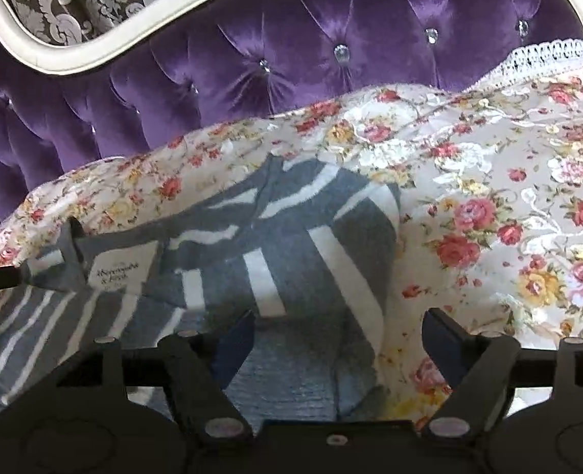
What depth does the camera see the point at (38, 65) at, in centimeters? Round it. Approx. 46 cm.
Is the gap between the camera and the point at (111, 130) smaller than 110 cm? Yes.
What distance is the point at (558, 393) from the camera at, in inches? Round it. Approx. 2 in.
